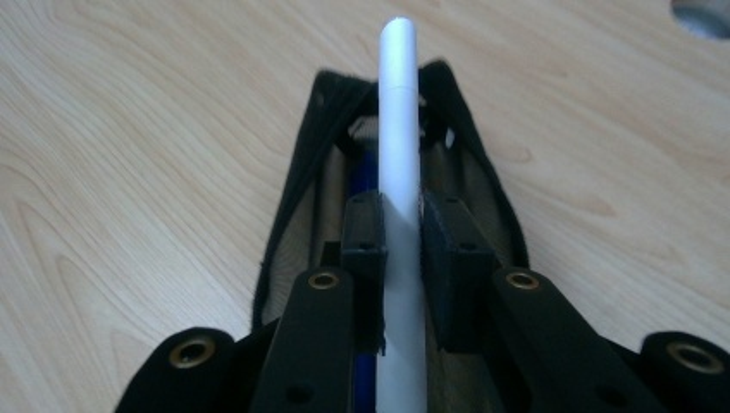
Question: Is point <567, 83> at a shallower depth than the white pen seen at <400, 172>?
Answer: no

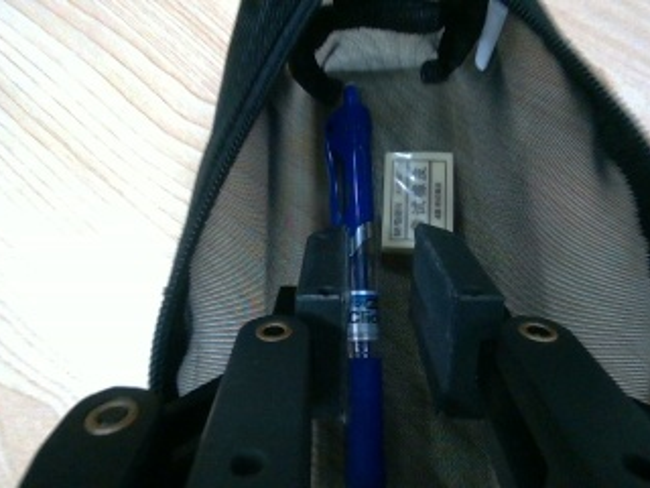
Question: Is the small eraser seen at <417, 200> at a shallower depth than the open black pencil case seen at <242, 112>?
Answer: no

